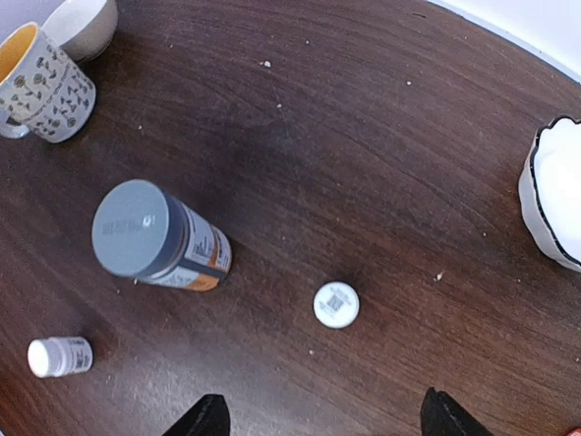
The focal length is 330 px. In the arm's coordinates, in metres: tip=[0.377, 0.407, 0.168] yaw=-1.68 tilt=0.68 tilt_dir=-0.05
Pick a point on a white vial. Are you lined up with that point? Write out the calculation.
White vial: at (53, 356)
Where the gripper would land if lowered straight down: (335, 360)
Offset right in the image ≈ -0.221 m
Offset up in the image ≈ -0.011 m
Image right, in the arm's axes = (cos(yaw), sin(yaw)) = (cos(-1.68), sin(-1.68)) = (-0.109, -0.994)
Image up, in the arm's axes = (-sin(yaw), cos(yaw)) = (0.994, -0.109)
Move = offset right * image right + offset up * image up = -0.221 * (-0.109, -0.994) + (-0.011) * (0.994, -0.109) = (0.013, 0.221) m
Target = tip + move = (0.377, 0.407) + (0.013, 0.221) = (0.390, 0.628) m
Distance to move = sqrt(0.013^2 + 0.221^2) = 0.221 m
Lined up (within 0.02 m)? 0.221 >= 0.02, so no
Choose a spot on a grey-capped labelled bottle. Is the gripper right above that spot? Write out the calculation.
Grey-capped labelled bottle: at (149, 238)
Where the gripper would land if lowered straight down: (335, 360)
Offset right in the image ≈ -0.088 m
Offset up in the image ≈ 0.067 m
Image right, in the arm's axes = (cos(yaw), sin(yaw)) = (cos(-1.68), sin(-1.68)) = (-0.109, -0.994)
Image up, in the arm's axes = (-sin(yaw), cos(yaw)) = (0.994, -0.109)
Move = offset right * image right + offset up * image up = -0.088 * (-0.109, -0.994) + 0.067 * (0.994, -0.109) = (0.076, 0.080) m
Target = tip + move = (0.377, 0.407) + (0.076, 0.080) = (0.453, 0.487) m
Distance to move = sqrt(0.076^2 + 0.080^2) = 0.110 m
Lined up (within 0.02 m)? 0.110 >= 0.02, so no
